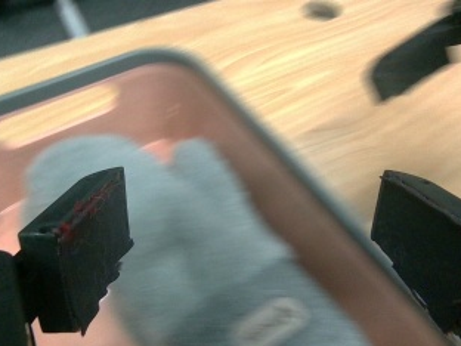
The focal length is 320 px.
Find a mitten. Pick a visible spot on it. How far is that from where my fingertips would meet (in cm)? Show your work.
Where the fingertips would meet: pixel (249, 198), depth ≈ 11.4 cm
Mitten: pixel (204, 259), depth ≈ 17.7 cm
Forward = object depth - fingertip depth = 17.7 - 11.4 = 6.3 cm
Right of the fingertips ≈ -1.9 cm
Down from the fingertips ≈ 3.8 cm
Total distance = √(forward² + right² + down²) = √(6.3² + (-1.9)² + 3.8²) = 7.6 cm
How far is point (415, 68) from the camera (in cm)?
15.9
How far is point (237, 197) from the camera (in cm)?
20.5
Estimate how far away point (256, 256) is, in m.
0.179
